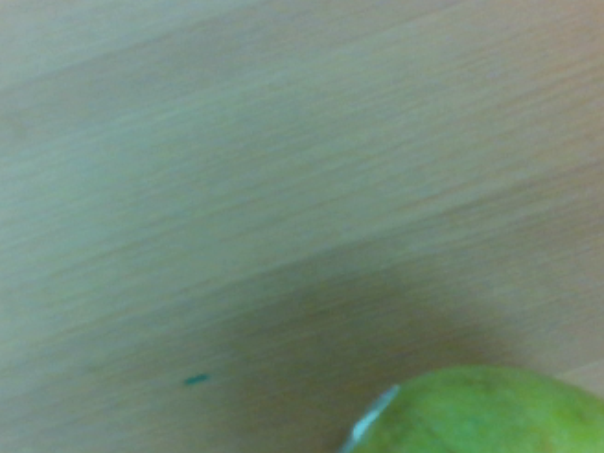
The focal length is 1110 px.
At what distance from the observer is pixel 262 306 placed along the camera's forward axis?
236 mm

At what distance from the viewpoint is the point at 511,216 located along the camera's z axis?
0.24 m

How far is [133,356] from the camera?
0.23 m

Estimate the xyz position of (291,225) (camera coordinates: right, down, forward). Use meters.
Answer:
(-0.002, 0.000, 0.238)

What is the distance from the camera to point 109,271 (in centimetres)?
23.2

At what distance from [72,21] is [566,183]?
0.11 m

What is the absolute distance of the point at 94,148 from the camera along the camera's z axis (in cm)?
23.2

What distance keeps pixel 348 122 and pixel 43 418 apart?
0.09 metres

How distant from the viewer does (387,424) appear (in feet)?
0.66

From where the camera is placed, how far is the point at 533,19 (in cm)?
24.5

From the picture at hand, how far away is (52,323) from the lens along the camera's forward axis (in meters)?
0.23

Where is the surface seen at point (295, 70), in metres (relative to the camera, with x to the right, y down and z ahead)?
(-0.001, -0.033, 0.238)

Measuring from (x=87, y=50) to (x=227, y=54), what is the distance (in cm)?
2.9

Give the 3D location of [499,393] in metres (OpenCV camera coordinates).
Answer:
(0.034, 0.029, 0.198)

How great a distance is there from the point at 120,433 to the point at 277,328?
0.130 feet

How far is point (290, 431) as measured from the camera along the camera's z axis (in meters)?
0.24

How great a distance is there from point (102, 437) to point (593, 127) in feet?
0.41

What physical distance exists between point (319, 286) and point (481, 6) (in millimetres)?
69
